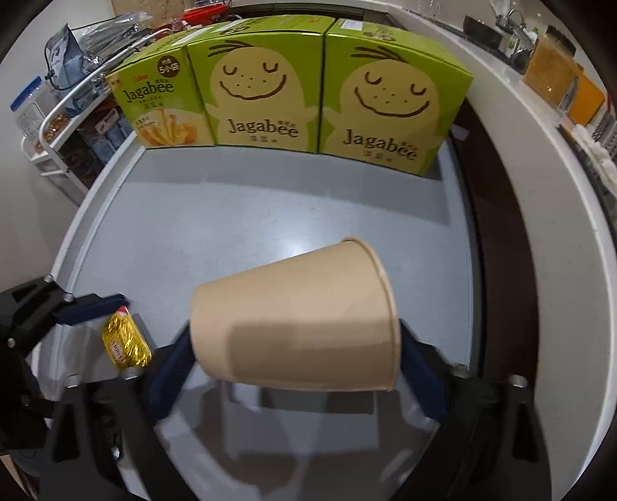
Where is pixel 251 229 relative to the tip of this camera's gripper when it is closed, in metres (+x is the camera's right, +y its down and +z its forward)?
(-0.035, -0.059, 0.045)

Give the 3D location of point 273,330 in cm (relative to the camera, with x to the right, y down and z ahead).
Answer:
(-0.9, 2.8, 9.1)

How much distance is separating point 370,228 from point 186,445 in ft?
0.68

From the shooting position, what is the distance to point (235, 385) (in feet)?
0.43

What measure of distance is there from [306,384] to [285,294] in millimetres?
40

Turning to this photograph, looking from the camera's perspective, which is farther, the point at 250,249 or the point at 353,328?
the point at 250,249

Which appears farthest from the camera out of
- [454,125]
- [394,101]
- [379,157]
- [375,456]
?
[454,125]

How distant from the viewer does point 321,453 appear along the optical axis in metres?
0.11

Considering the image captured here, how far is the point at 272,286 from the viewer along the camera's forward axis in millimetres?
101

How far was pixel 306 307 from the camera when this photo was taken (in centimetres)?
9.3

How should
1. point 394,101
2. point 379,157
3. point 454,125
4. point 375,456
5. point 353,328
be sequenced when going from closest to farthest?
point 353,328 → point 375,456 → point 394,101 → point 379,157 → point 454,125

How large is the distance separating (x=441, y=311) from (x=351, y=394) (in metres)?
0.09

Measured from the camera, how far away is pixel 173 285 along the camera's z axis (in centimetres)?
15.8

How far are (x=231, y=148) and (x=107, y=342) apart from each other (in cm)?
20.3

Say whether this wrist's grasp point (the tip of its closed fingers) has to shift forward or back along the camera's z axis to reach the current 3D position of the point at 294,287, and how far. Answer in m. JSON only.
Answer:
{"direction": "back", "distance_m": 0.031}

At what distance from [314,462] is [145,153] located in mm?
337

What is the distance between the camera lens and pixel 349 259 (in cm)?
10.4

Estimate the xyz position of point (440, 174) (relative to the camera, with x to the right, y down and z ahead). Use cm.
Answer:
(14.2, -8.5, 19.5)

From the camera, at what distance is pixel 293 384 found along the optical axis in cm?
9.3

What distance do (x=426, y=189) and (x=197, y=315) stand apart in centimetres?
20.5

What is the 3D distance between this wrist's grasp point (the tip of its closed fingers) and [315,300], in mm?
41

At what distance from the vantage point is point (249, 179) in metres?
0.19

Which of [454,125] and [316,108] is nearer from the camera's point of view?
[316,108]

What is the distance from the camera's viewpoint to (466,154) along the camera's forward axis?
205 mm

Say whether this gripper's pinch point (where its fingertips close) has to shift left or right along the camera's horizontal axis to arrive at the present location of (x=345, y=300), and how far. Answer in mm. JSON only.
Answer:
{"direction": "right", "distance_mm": 18}

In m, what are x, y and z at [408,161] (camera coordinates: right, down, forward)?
(0.097, -0.086, 0.180)

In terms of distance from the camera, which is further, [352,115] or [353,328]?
[352,115]
